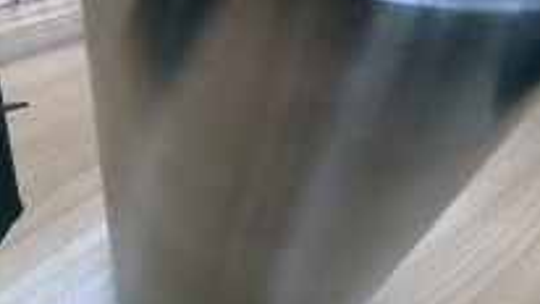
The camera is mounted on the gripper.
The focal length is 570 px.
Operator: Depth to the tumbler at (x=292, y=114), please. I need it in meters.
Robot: 0.081 m
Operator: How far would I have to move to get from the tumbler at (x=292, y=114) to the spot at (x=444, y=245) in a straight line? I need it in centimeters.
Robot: 16.8 cm
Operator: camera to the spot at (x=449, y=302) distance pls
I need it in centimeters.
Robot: 21.7 cm
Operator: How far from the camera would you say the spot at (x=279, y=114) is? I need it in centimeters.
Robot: 8.1 cm
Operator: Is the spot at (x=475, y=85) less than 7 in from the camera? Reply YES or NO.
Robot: YES
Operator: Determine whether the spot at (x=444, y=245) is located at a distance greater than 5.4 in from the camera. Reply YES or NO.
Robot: YES
